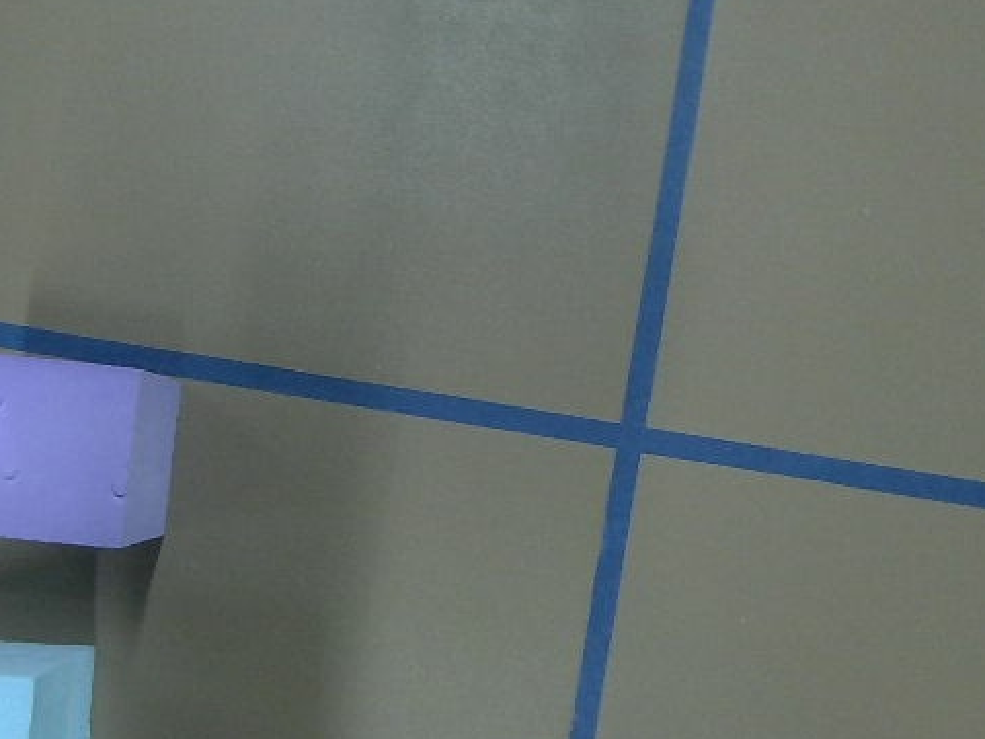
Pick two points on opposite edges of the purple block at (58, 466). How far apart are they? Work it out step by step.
Real size ≈ 5.9 cm
Edges: (50, 540), (70, 362)
Apparent size = √((70 - 50)² + (540 - 362)²) = 179 px
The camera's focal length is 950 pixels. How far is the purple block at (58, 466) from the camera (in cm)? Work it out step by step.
Depth = focal length × real size / apparent size = 950 × 5.9 / 179 = 31.3 cm
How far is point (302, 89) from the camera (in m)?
0.383
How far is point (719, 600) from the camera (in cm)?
37.0
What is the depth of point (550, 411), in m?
0.375
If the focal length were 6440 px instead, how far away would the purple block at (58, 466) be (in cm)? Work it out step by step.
Depth = focal length × real size / apparent size = 6440 × 5.9 / 179 = 212.3 cm
